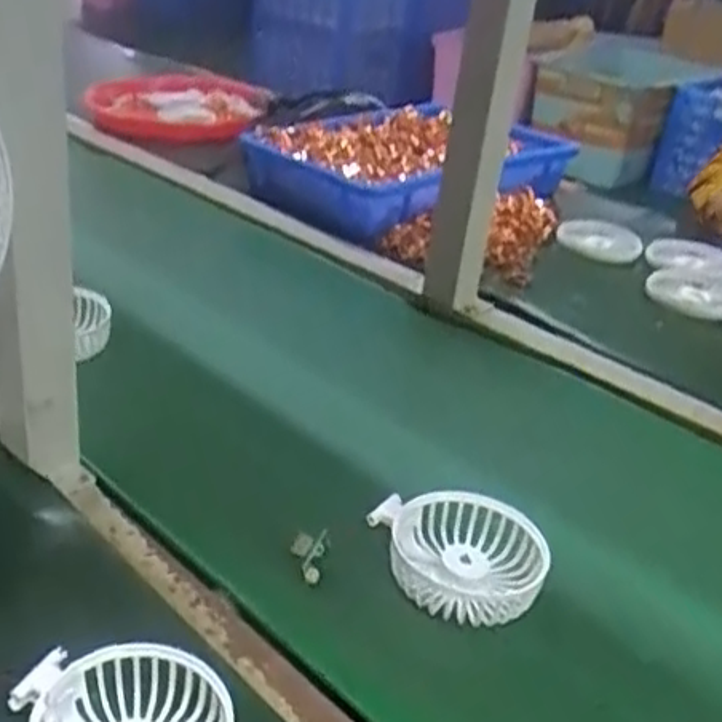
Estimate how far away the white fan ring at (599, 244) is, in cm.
97.1
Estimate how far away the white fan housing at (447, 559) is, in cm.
53.3
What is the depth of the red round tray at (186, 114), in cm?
138.2
